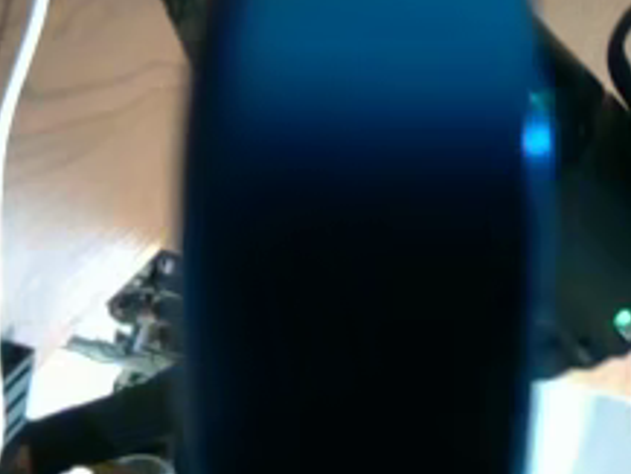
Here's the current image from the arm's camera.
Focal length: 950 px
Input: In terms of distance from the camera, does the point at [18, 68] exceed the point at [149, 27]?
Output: no
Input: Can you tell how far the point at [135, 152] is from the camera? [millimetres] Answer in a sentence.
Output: The point at [135, 152] sits about 759 millimeters away.
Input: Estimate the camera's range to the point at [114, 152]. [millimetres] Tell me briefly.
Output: About 714 millimeters from the camera.
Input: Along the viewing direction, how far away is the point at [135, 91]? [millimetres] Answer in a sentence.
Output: The camera is 714 millimeters from the point at [135, 91].
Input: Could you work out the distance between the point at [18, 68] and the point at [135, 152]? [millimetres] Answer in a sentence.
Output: It's about 262 millimeters.
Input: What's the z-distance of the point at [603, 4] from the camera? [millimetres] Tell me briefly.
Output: Approximately 799 millimeters.
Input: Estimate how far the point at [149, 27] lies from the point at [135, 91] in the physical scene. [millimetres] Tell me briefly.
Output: 49 millimeters
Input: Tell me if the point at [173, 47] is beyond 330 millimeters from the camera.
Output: yes
